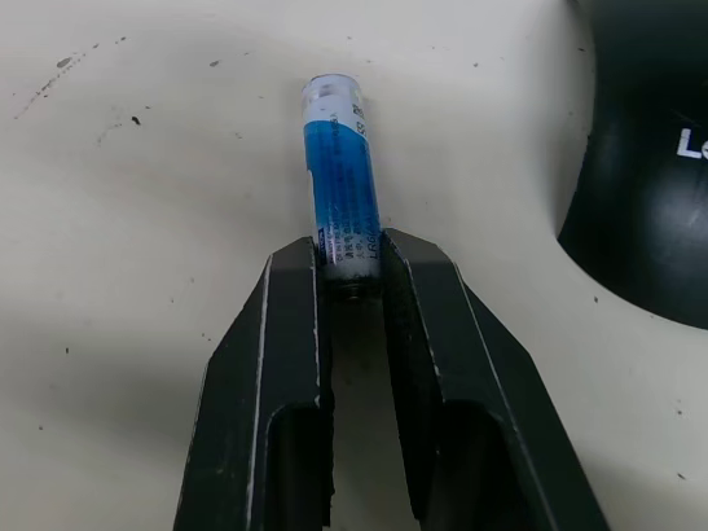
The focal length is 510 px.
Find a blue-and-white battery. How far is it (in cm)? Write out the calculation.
Location: (347, 229)
Endpoints: (310, 188), (373, 181)
Apparent size = sqrt((373 - 310)**2 + (188 - 181)**2) = 63 px
True size ~ 1.3 cm
Distance from the camera = focal length * true size / apparent size = 510 * 1.3 / 63 = 10.5 cm
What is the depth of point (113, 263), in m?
0.104
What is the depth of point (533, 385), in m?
0.060
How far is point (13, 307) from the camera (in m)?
0.099
